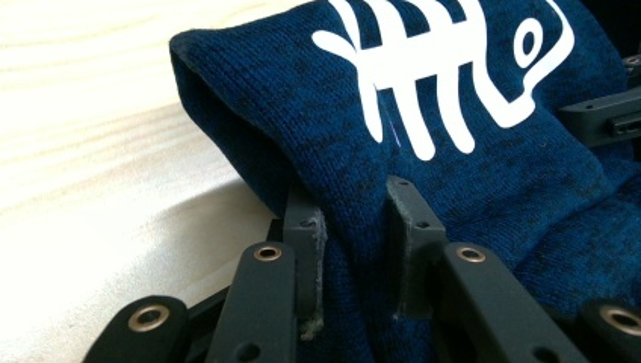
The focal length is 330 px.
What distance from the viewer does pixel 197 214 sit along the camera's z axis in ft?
0.47

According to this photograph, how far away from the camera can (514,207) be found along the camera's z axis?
0.463ft

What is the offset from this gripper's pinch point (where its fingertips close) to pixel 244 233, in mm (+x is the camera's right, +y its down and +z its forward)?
(-44, 16, 33)

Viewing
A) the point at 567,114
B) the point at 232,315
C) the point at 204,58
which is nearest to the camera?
the point at 232,315

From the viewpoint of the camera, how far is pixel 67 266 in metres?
0.12

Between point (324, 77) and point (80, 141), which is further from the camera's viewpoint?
point (80, 141)

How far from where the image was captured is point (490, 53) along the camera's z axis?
0.493ft

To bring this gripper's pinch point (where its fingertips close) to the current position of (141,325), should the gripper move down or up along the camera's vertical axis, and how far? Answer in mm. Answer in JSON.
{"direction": "down", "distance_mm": 17}

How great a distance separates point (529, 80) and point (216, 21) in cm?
18.6

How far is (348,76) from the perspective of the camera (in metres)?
0.09

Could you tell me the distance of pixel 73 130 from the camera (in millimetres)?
141

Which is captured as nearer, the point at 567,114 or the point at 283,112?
the point at 283,112

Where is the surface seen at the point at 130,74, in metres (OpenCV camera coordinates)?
(-0.097, -0.054, 0.166)

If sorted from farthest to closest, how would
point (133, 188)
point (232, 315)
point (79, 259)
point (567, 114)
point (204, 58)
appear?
point (567, 114)
point (133, 188)
point (79, 259)
point (204, 58)
point (232, 315)

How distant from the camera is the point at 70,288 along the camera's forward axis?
11.3 cm

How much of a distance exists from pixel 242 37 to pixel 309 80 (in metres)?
0.02

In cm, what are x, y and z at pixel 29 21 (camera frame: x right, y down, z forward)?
(-14.2, -7.8, 16.0)

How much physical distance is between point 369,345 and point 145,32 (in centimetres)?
19.5

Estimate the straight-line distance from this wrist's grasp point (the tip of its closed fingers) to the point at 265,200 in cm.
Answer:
2.9

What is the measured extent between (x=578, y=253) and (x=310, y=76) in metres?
0.13

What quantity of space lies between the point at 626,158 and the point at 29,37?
31.8 centimetres

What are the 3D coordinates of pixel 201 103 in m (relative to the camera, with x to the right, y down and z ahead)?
(-0.034, -0.022, 0.093)

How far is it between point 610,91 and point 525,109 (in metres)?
0.05

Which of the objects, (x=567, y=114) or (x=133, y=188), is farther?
(x=567, y=114)

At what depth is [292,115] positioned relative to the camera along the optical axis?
0.08m

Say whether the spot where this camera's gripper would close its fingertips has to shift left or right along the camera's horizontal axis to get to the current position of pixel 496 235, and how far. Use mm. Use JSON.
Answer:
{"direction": "right", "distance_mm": 56}

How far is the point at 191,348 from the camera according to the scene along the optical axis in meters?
0.06
